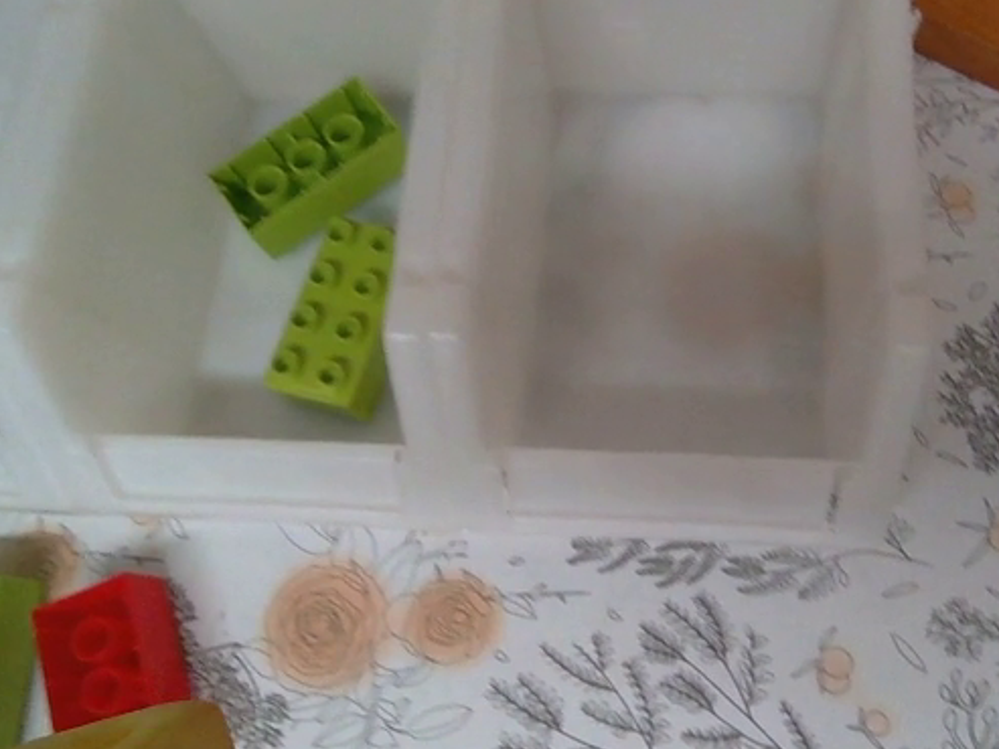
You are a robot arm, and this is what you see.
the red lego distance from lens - 23.8 cm.
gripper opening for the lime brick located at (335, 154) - 3.7 cm.
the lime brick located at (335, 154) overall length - 6.3 cm.
